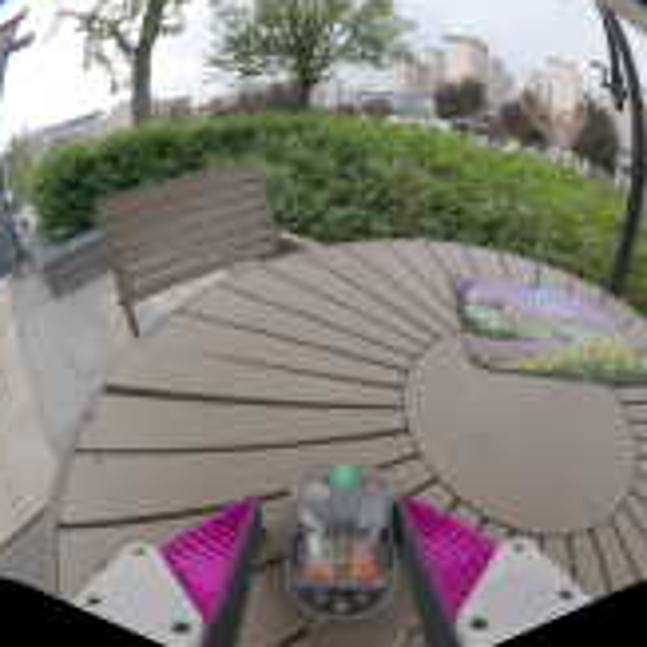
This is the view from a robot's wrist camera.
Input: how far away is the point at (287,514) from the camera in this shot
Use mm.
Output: That's 195 mm.
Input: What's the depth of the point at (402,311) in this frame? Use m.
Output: Roughly 0.400 m from the viewpoint.
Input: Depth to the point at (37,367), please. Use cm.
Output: I'd say 157.3 cm.
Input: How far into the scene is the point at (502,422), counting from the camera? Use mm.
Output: About 255 mm.
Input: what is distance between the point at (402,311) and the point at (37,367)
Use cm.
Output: 220.9 cm or so.
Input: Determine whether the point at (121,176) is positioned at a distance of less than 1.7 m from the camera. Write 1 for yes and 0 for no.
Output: 0
